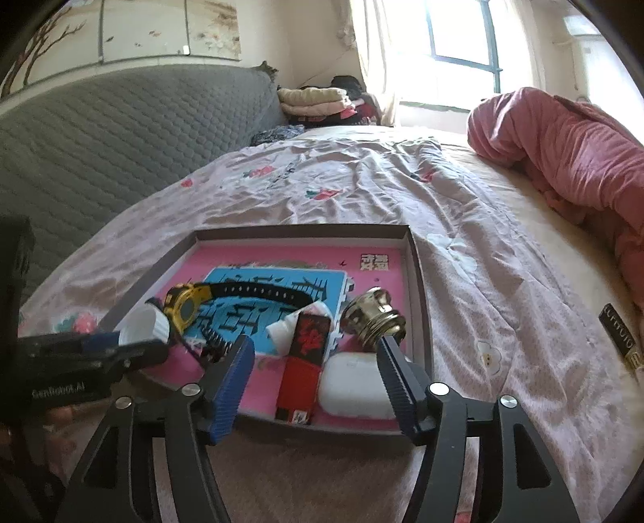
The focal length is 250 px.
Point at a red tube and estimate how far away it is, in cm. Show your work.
Position in the image: (304, 370)
Opposite edges: (285, 361), (321, 370)
Size in pixels = √((321 − 285)² + (370 − 361)²) = 37 px
Real size ≈ 2.3 cm
Depth = focal length × real size ÷ size in pixels = 250 × 2.3 ÷ 37 = 15.5 cm
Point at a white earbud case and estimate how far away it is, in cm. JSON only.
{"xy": [354, 388], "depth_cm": 13.2}
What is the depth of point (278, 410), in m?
0.135
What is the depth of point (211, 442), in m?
0.055
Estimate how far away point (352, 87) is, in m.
1.955
